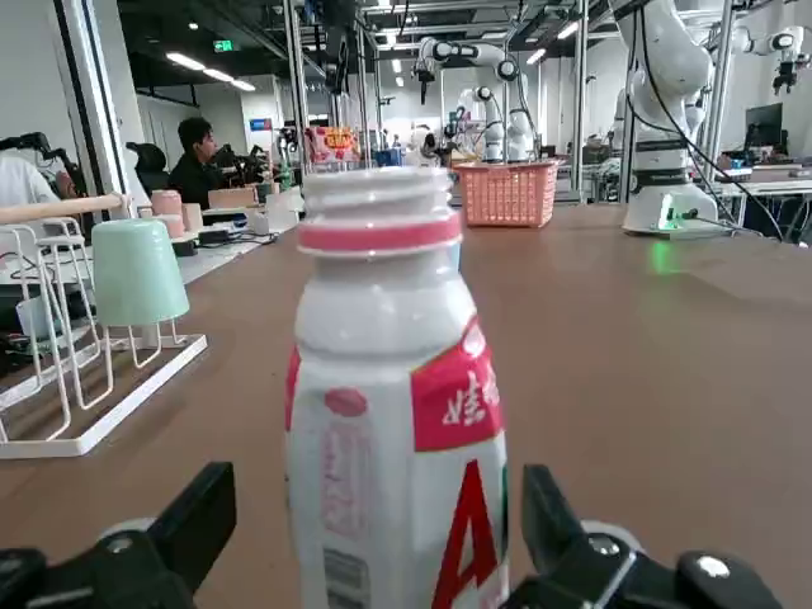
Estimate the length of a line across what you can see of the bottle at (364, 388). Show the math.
Real span ≈ 5.3 cm
Edges: (286, 388), (497, 388)
Span in pixels = 497 − 286 = 211 px
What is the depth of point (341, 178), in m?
0.109
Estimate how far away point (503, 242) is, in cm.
114.3
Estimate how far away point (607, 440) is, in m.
0.350
